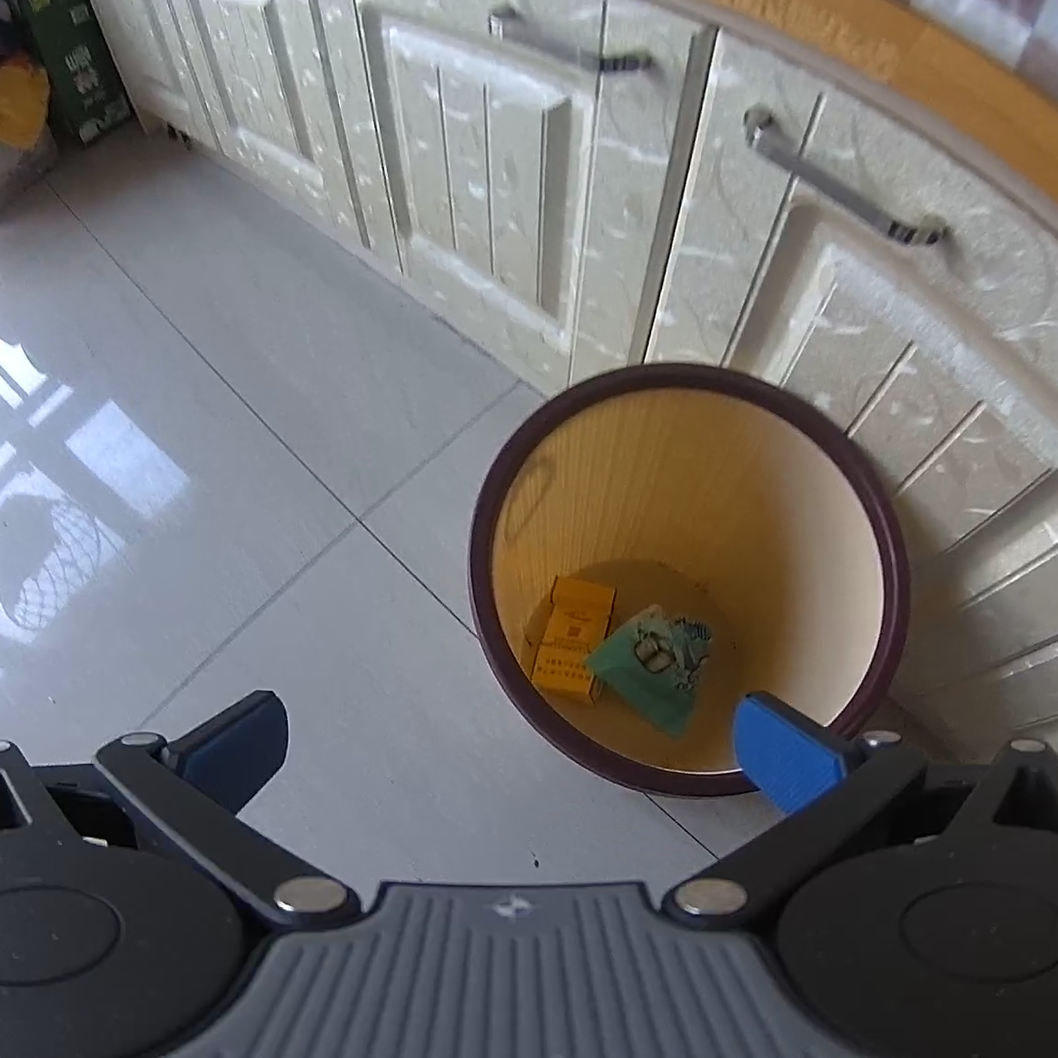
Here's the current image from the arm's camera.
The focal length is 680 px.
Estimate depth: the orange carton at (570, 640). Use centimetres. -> 56.0 cm from the camera.
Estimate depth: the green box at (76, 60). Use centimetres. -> 78.0 cm from the camera.
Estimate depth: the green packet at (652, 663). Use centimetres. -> 52.9 cm from the camera.
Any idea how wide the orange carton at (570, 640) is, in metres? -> Around 0.049 m across.
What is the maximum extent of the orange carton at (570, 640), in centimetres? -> 10.2 cm, roughly.
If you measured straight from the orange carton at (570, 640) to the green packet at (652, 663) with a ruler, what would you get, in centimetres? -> Looks like 7.2 cm.
